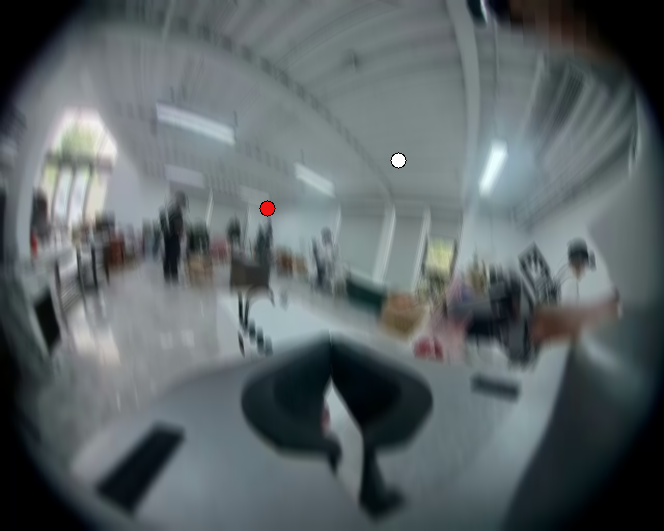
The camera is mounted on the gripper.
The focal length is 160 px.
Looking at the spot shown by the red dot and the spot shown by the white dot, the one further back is the spot shown by the red dot.
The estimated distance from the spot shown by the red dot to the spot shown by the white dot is 5.2m.
